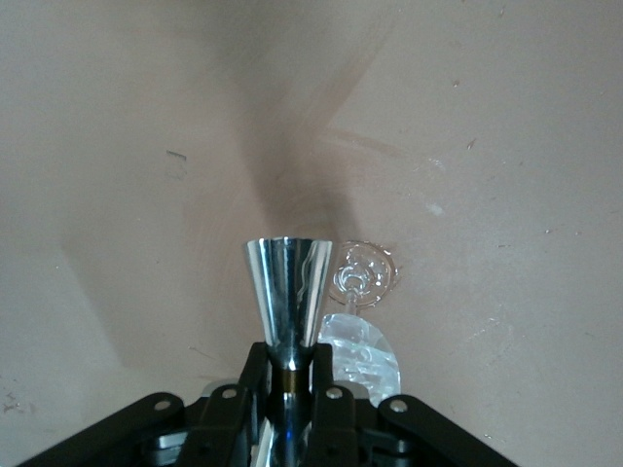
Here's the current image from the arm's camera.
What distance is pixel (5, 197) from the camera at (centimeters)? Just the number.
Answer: 40
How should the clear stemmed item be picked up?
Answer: Gently, since it looks fragile
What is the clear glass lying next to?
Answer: The clear glass is lying next to the shiny metal jigger.
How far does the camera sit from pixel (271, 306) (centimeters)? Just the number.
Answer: 15
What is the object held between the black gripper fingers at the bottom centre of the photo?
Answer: A shiny metal jigger
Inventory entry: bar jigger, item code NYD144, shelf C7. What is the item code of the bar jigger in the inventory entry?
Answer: The item code of the bar jigger is NYD144.
